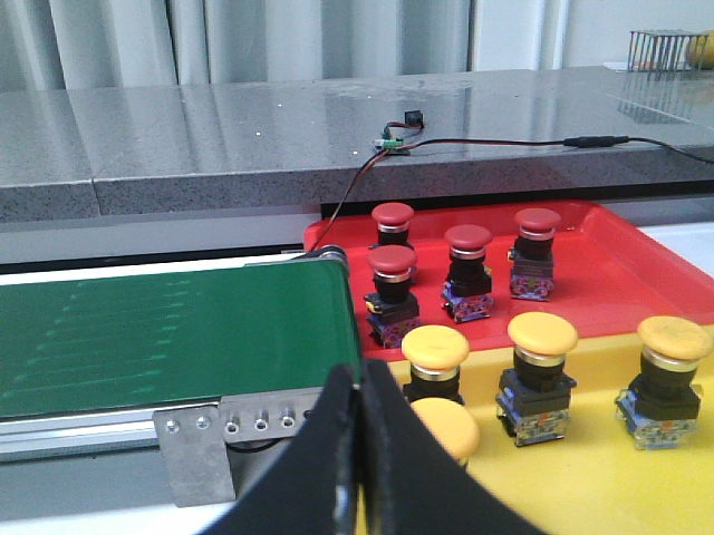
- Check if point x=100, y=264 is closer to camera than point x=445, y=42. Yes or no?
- Yes.
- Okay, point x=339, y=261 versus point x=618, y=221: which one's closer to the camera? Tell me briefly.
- Pretty sure it's point x=339, y=261.
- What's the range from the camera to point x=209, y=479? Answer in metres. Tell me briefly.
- That's 0.303 m.
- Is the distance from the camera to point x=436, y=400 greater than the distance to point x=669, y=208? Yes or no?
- No.
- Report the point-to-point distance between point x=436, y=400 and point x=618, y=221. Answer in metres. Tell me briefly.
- Somewhere around 0.390 m.
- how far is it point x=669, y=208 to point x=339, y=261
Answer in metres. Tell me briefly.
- It's about 0.425 m.
